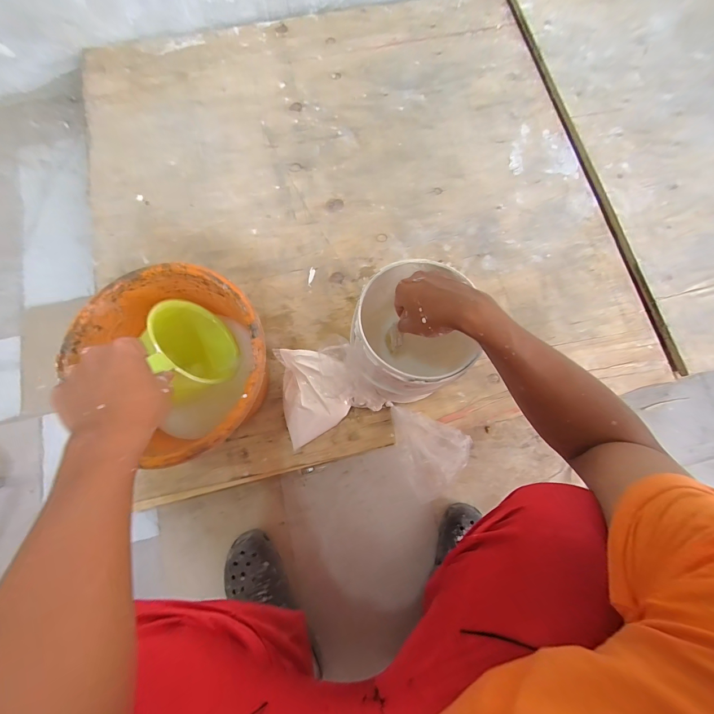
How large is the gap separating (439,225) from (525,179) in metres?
0.23

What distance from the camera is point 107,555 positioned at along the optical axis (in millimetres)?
227

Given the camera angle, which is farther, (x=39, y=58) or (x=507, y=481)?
(x=39, y=58)

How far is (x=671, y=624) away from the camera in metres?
0.18

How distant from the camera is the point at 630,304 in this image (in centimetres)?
62.2

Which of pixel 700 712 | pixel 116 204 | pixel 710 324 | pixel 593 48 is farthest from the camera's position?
pixel 593 48

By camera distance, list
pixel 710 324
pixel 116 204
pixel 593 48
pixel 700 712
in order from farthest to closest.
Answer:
pixel 593 48 > pixel 116 204 > pixel 710 324 > pixel 700 712

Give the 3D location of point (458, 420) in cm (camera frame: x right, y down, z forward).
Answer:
(18.0, 11.3, 57.7)

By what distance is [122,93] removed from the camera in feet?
2.46

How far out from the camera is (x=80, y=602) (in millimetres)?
206

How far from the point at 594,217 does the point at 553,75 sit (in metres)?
0.38

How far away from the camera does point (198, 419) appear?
55.8 centimetres

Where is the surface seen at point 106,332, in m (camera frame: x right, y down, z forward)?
(-0.377, -0.037, 0.488)

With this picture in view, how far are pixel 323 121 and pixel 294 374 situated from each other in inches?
23.54

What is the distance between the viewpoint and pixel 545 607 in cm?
25.1

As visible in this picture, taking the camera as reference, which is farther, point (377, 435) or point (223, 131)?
point (223, 131)

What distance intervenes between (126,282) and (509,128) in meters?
0.84

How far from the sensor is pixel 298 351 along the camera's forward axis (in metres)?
0.59

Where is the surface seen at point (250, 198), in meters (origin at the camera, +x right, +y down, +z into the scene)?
(-0.230, -0.343, 0.700)

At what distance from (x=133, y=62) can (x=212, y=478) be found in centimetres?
96.5

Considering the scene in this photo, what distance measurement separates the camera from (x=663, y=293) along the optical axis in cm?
61.1

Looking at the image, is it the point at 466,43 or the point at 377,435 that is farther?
the point at 466,43

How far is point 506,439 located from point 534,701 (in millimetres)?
521
